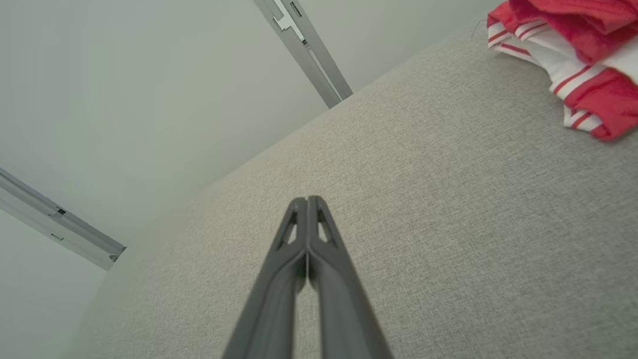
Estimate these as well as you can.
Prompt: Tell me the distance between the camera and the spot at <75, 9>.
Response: Close to 61.0 cm.

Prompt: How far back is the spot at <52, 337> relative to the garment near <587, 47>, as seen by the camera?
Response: About 53.2 cm.

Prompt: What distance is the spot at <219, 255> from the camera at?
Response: It's about 35.0 cm away.

